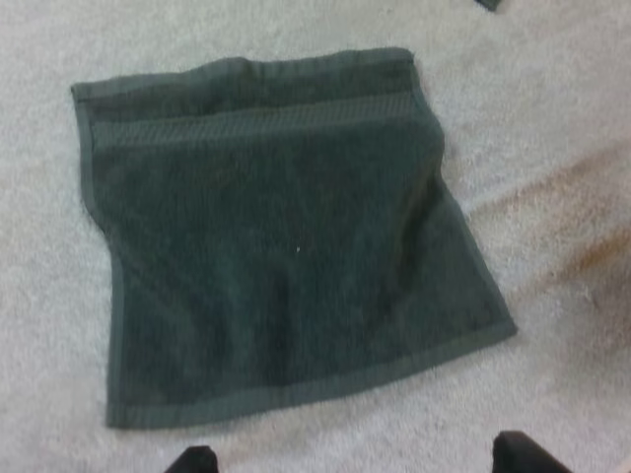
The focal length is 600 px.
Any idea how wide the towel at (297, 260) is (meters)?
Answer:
Roughly 0.248m
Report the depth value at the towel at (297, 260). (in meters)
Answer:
Roughly 0.420m
